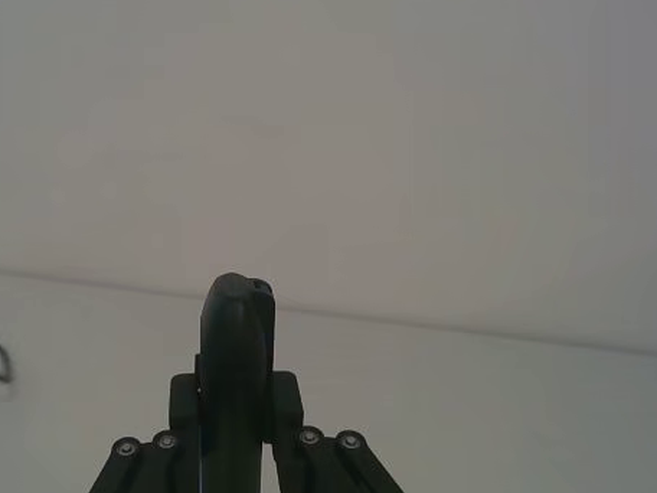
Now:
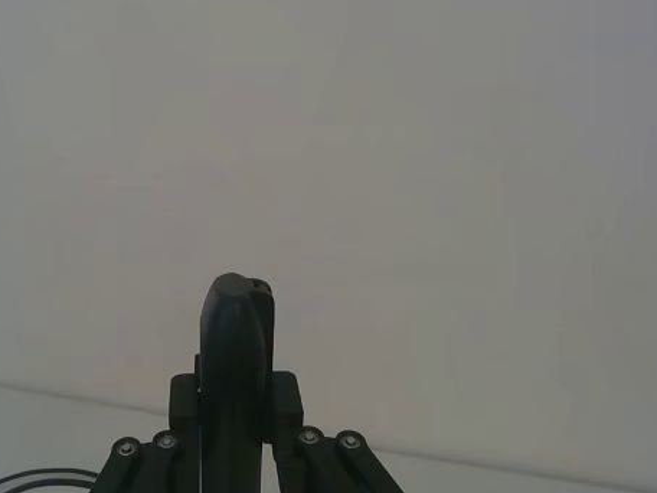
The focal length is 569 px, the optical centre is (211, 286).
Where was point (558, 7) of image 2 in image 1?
out of view
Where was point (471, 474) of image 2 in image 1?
[295, 316]
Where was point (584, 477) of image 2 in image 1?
[380, 319]
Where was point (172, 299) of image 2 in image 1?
[19, 141]
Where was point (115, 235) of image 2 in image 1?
out of view
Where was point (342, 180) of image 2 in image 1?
[212, 25]
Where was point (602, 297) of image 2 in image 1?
[416, 159]
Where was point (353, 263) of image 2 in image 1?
[213, 112]
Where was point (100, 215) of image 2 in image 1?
out of view
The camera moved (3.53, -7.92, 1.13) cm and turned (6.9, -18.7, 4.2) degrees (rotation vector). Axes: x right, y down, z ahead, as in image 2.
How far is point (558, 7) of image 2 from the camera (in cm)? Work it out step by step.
In image 1: out of view, so can't triangulate
Estimated depth: about 35.0 cm
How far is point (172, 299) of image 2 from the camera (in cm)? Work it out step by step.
In image 1: (19, 141)
Lens distortion: small
Without the rotation = (19, 141) rotated by (-6.9, 18.7, -4.2) degrees = (207, 225)
Shift in y = 225 - 299 = -74 px
Pixels from centre = 225 - 286 = -61 px
Depth = (focal length * move down - pixels from centre * move ahead) / shift = (569 * (-7.92) - (-61) * 1.13) / (-74) = (-4506.48 - (-68.93)) / (-74) = -4437.55 / (-74) = 60.0 cm
